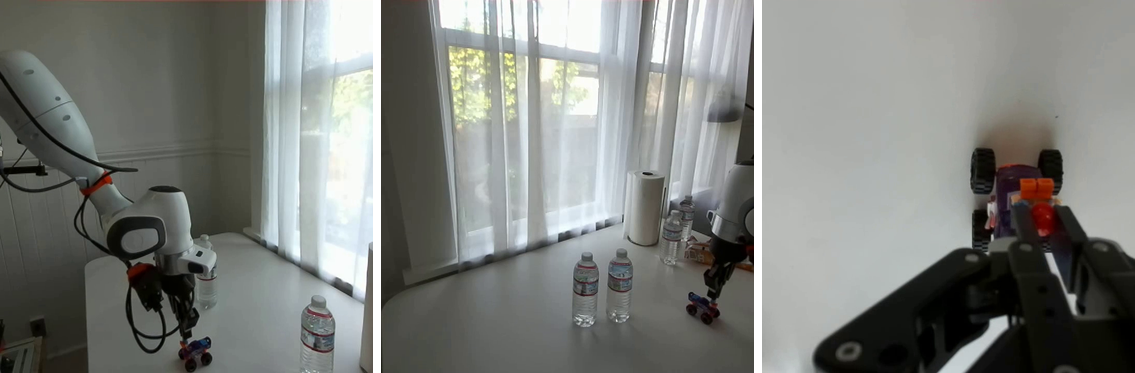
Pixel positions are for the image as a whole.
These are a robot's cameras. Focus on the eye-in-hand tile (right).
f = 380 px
### Camera-to-point at column 799, row 153 range?
(A) 54.2 cm (B) 36.2 cm (C) 81.1 cm (D) 24.2 cm
(D) 24.2 cm

### What's the camera depth reading for the point at column 1089, row 26?
(A) 35.9 cm (B) 11.2 cm (C) 20.0 cm (D) 6.2 cm
(C) 20.0 cm

### Please report the distance between the lens and the toy monster truck seen at column 1007, row 188.
(A) 13.1 cm (B) 19.6 cm
(B) 19.6 cm

### 38 cm — is the point at column 783, row 184 closer than that to the camera?
(A) No (B) Yes
(B) Yes

### Is the gap between the camera and the point at column 967, row 157 smaller than 13 cm?
(A) Yes (B) No
(B) No

